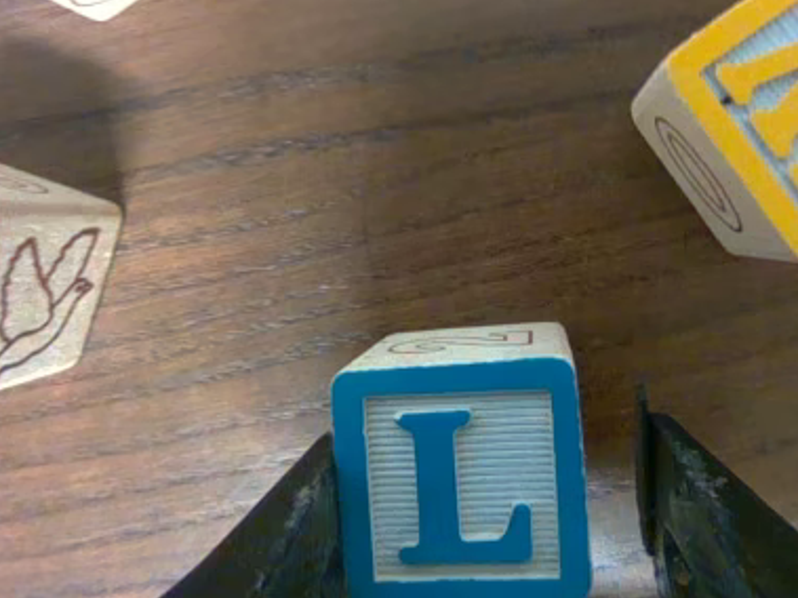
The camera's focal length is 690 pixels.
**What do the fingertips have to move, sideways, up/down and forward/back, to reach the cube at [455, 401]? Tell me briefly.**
Should be 0.1in left, 0.8in up and 0.3in back.

